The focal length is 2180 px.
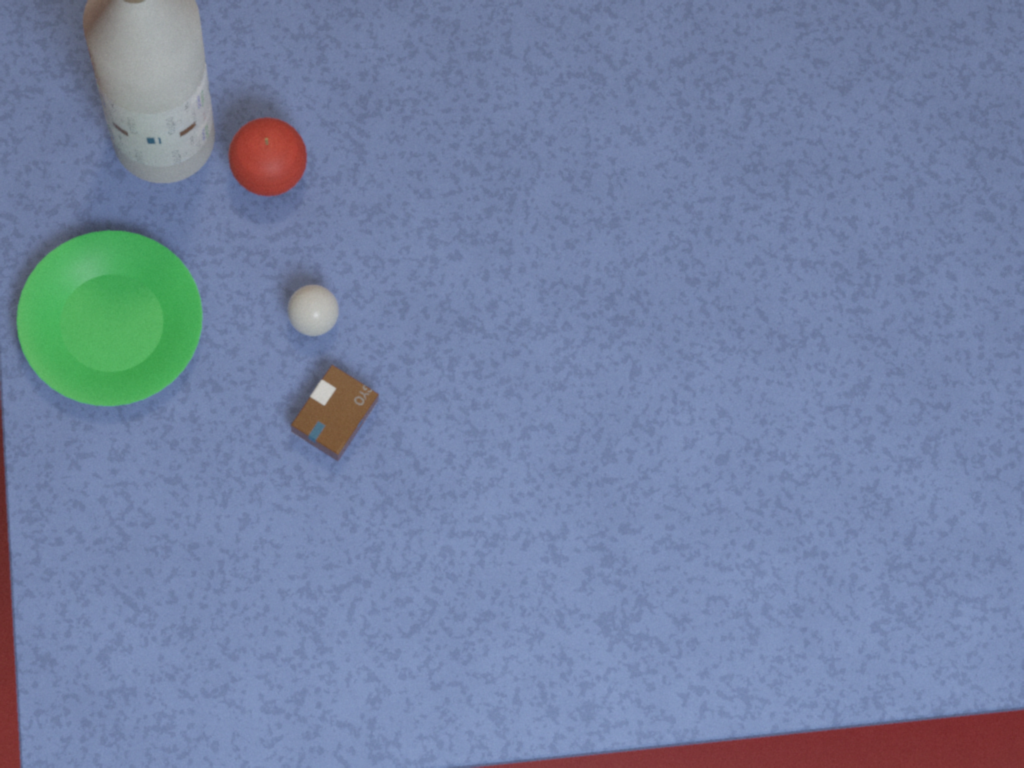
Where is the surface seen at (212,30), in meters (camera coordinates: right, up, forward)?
(-0.262, 0.309, 1.907)

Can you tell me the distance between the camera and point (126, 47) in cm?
162.4

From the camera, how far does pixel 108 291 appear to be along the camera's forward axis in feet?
6.012

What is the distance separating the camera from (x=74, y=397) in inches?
70.49

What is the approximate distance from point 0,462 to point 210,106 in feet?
3.217

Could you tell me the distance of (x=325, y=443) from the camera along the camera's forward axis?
1791 millimetres

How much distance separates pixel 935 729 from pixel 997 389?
0.895 meters

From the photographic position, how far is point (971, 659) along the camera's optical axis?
181.4cm

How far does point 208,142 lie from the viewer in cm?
184.8

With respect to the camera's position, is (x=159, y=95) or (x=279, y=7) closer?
(x=159, y=95)

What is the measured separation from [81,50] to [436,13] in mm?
312

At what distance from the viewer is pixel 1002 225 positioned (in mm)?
1919

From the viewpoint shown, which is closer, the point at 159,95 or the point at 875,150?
the point at 159,95

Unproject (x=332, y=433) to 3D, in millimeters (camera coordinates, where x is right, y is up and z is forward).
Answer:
(-148, -41, 1794)

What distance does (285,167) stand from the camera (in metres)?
1.822

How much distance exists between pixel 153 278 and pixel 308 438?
7.57 inches
